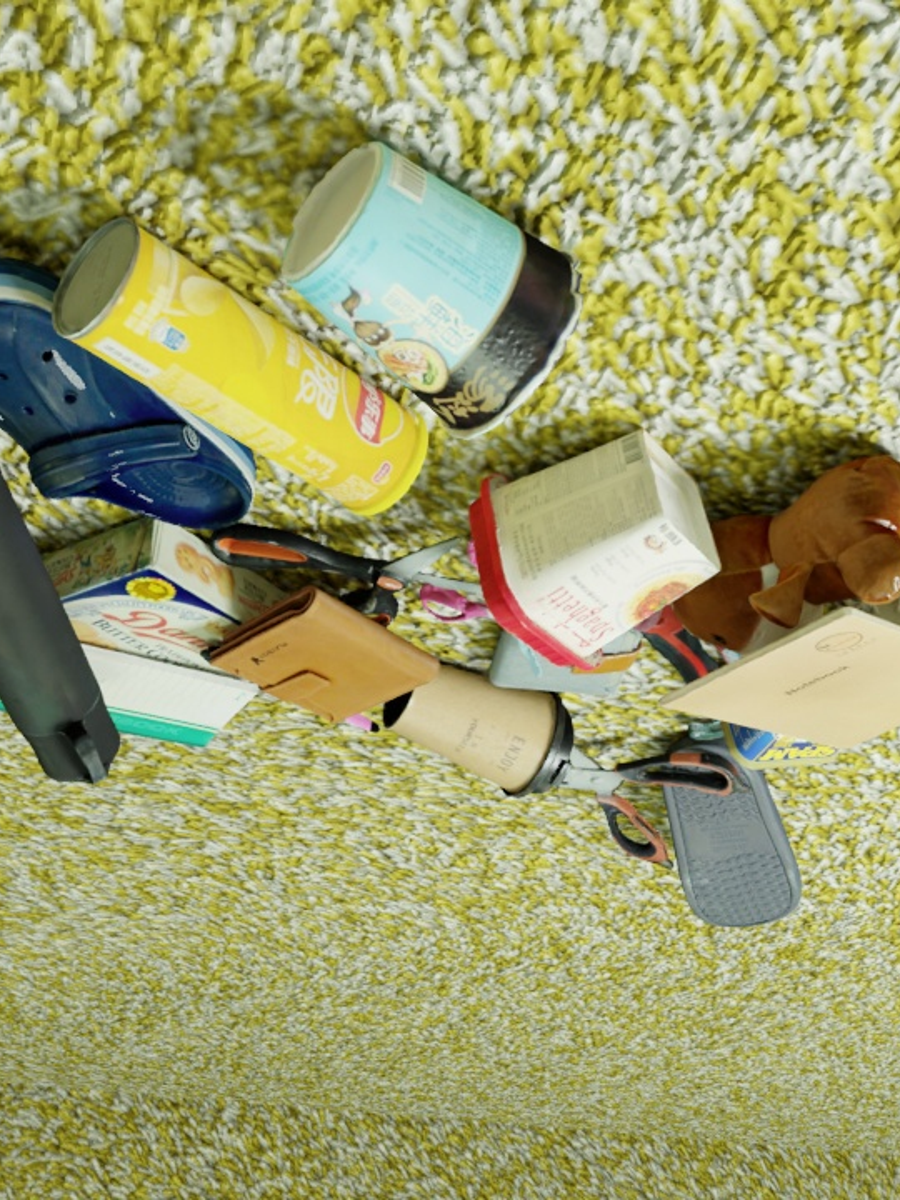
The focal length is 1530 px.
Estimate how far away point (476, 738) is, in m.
1.170
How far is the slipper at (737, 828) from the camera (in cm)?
140.4
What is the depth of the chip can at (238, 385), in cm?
83.6
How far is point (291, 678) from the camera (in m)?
1.147
